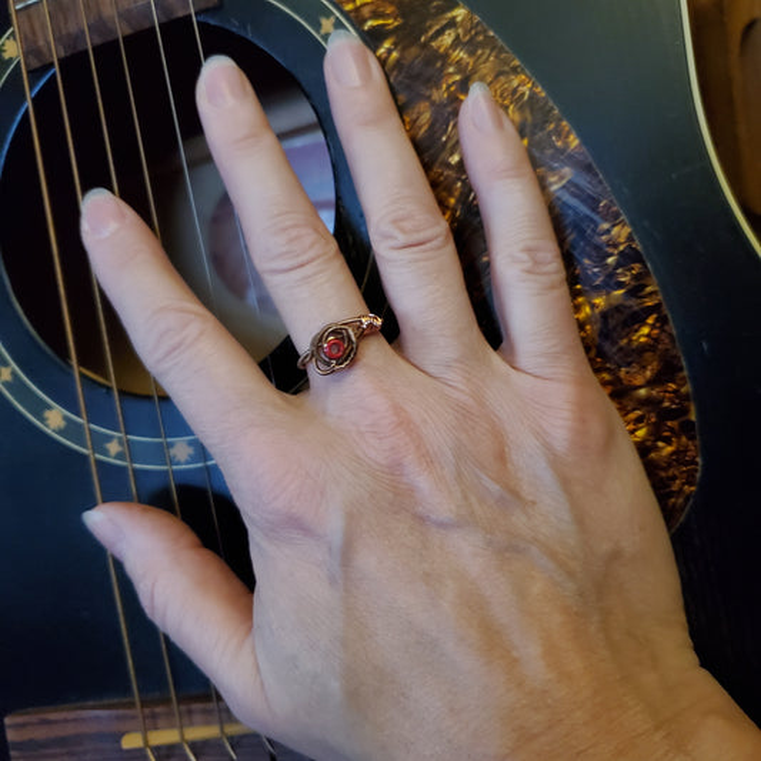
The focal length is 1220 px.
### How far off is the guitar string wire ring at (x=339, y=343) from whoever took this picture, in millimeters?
around 286 millimeters

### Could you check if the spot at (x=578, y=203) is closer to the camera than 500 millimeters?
yes

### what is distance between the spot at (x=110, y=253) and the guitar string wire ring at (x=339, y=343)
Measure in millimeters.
around 62 millimeters

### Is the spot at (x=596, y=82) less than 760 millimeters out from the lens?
yes

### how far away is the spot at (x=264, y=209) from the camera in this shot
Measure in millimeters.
around 294 millimeters

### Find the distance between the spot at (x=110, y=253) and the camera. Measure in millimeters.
around 298 millimeters

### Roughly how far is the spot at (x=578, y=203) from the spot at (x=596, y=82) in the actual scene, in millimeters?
around 31 millimeters

